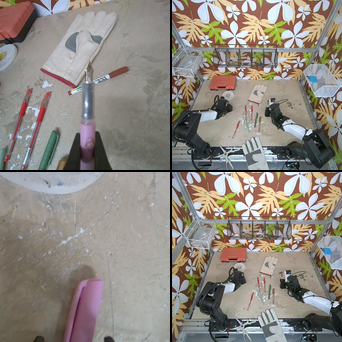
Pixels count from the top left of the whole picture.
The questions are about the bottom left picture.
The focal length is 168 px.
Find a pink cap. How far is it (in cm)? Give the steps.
Pixel: (81, 332)
Opposite edges: (65, 328), (93, 334)
Apparent span = sqrt((93 - 65)**2 + (334 - 328)**2) = 29 px
Real span ~ 1.7 cm
Depth = focal length * real span / apparent span = 168 * 1.7 / 29 = 9.8 cm
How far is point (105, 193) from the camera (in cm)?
13.2
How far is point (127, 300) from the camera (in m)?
0.124
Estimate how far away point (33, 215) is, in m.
0.108
